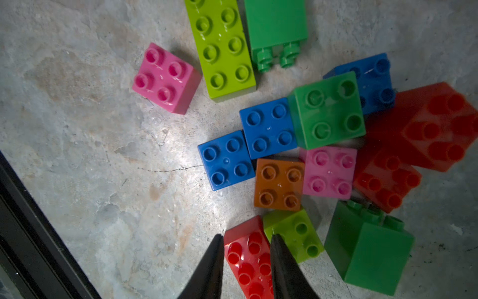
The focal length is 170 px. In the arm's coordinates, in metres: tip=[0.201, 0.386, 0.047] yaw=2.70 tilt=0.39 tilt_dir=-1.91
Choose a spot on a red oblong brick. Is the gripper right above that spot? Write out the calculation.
Red oblong brick: pixel (248, 258)
Where the gripper would land: (246, 211)
Offset right in the picture ≈ 0.001 m
Offset up in the picture ≈ -0.024 m
Picture right, in the arm's axes = (cos(yaw), sin(yaw)) = (cos(2.70), sin(2.70)) = (-0.904, 0.427)
Picture up, in the arm's axes = (-sin(yaw), cos(yaw)) = (-0.427, -0.904)
Move = offset right × picture right + offset up × picture up = 0.001 × (-0.904, 0.427) + (-0.024) × (-0.427, -0.904) = (0.009, 0.022) m
Target = tip + move = (0.201, 0.386) + (0.009, 0.022) = (0.210, 0.408) m
Distance to move = √(0.009² + 0.022²) = 0.024 m
Lined up (within 0.02 m)? 0.024 ≥ 0.02, so no
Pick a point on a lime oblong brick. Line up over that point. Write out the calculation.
Lime oblong brick: pixel (222, 49)
Where the gripper would land: (246, 211)
Offset right in the picture ≈ -0.015 m
Offset up in the picture ≈ 0.107 m
Picture right, in the arm's axes = (cos(yaw), sin(yaw)) = (cos(2.70), sin(2.70)) = (-0.904, 0.427)
Picture up, in the arm's axes = (-sin(yaw), cos(yaw)) = (-0.427, -0.904)
Move = offset right × picture right + offset up × picture up = -0.015 × (-0.904, 0.427) + 0.107 × (-0.427, -0.904) = (-0.032, -0.103) m
Target = tip + move = (0.201, 0.386) + (-0.032, -0.103) = (0.169, 0.283) m
Distance to move = √((-0.032)² + (-0.103)²) = 0.108 m
Lined up before moving (within 0.02 m)? 0.108 ≥ 0.02, so no
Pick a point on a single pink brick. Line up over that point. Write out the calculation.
Single pink brick: pixel (166, 77)
Where the gripper would land: (246, 211)
Offset right in the picture ≈ -0.051 m
Offset up in the picture ≈ 0.092 m
Picture right, in the arm's axes = (cos(yaw), sin(yaw)) = (cos(2.70), sin(2.70)) = (-0.904, 0.427)
Picture up, in the arm's axes = (-sin(yaw), cos(yaw)) = (-0.427, -0.904)
Move = offset right × picture right + offset up × picture up = -0.051 × (-0.904, 0.427) + 0.092 × (-0.427, -0.904) = (0.007, -0.105) m
Target = tip + move = (0.201, 0.386) + (0.007, -0.105) = (0.208, 0.281) m
Distance to move = √(0.007² + (-0.105)²) = 0.105 m
Lined up before moving (within 0.02 m)? 0.105 ≥ 0.02, so no
